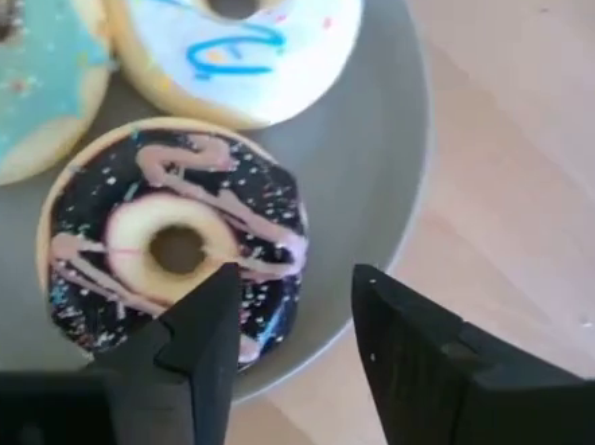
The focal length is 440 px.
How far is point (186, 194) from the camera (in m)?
0.124
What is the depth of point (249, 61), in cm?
12.6
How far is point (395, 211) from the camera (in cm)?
14.1
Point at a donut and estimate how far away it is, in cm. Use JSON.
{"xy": [171, 203], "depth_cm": 12.4}
